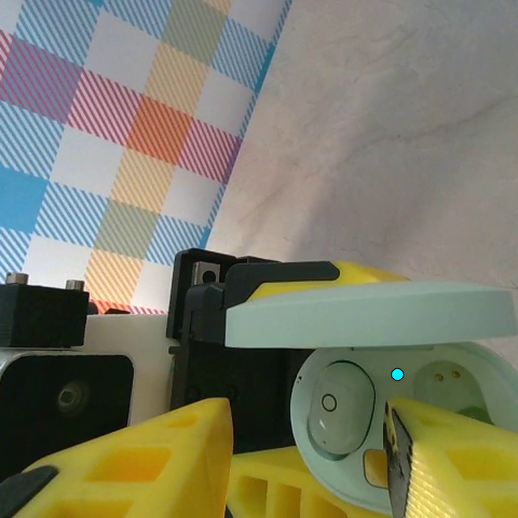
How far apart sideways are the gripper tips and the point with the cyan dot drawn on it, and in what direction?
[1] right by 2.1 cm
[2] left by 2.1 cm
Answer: 1
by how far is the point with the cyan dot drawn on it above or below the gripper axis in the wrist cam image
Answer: Up by 0.6 cm
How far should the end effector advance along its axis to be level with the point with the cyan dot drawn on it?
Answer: 0.8 cm
